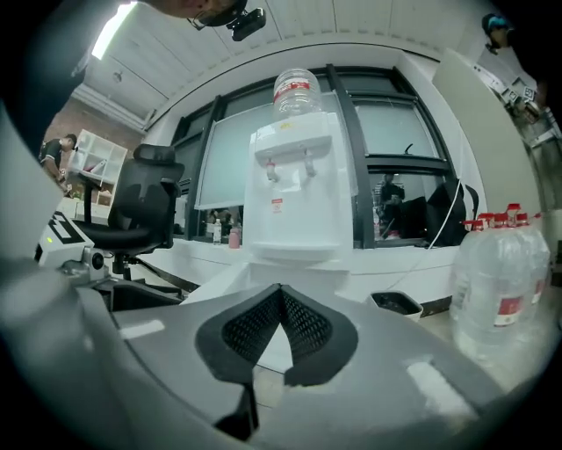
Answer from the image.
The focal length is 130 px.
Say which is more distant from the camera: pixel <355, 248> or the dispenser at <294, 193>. The farther one is pixel <355, 248>.
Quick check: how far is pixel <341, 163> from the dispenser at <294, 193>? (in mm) My estimate is 144 mm.
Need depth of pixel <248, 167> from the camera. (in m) It's roughly 0.40 m from the lens.
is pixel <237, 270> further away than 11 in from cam yes
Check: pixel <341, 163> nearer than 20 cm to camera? no
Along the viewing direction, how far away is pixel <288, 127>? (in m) The depth is 0.35 m.
